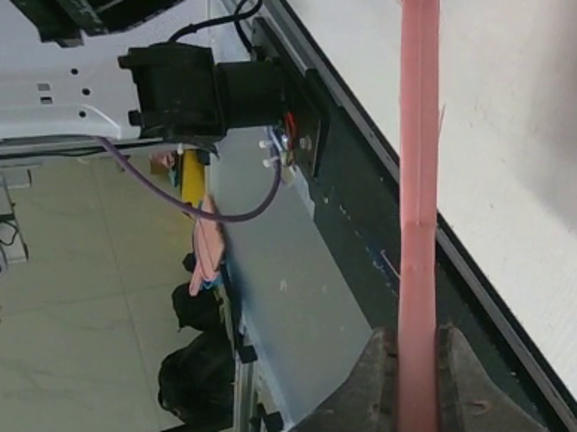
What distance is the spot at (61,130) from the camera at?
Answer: 58 centimetres.
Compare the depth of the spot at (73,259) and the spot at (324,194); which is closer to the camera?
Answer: The spot at (324,194).
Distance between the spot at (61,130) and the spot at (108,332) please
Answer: 264 centimetres.
